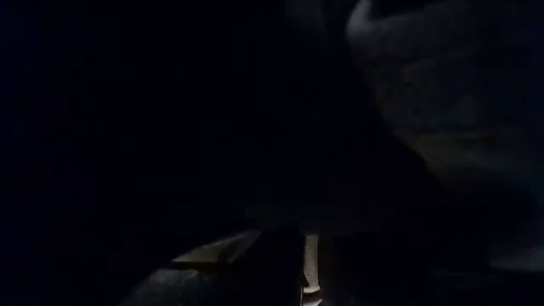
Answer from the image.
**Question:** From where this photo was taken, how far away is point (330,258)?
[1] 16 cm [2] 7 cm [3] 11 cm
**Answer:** [2] 7 cm

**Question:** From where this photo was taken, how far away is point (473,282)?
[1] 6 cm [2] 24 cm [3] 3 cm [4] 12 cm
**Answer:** [3] 3 cm

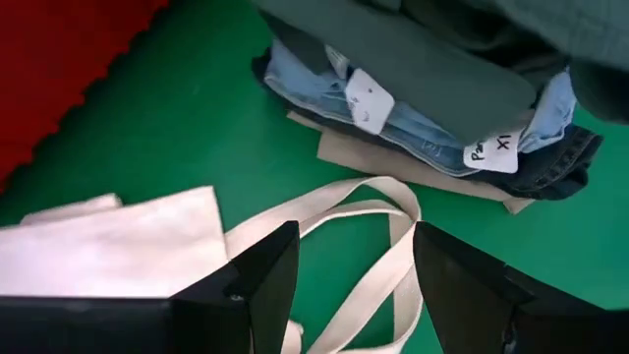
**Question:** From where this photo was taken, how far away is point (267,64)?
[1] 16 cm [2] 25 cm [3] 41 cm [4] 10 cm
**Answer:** [2] 25 cm

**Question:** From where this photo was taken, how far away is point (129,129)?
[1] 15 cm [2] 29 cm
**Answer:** [2] 29 cm

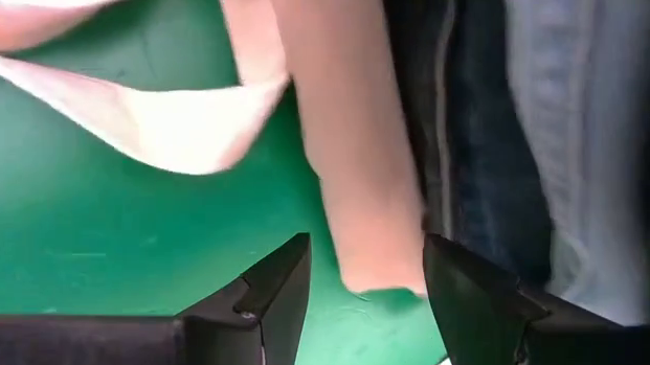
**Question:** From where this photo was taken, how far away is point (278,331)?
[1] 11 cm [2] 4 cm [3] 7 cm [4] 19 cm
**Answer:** [3] 7 cm

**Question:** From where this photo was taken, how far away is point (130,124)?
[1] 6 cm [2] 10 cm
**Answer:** [2] 10 cm

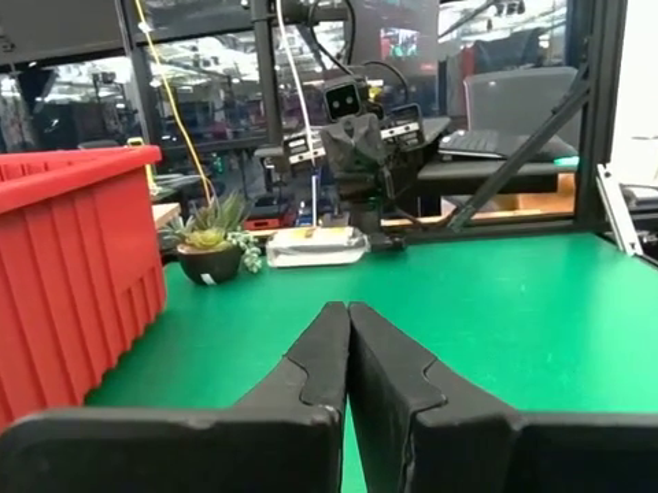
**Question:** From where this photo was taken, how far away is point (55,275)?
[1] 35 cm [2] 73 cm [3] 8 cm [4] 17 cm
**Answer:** [1] 35 cm

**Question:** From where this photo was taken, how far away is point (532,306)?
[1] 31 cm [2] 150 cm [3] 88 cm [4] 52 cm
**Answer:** [4] 52 cm

